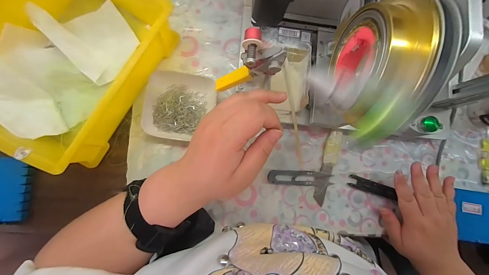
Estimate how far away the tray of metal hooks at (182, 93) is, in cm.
31.1
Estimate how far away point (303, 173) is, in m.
0.321
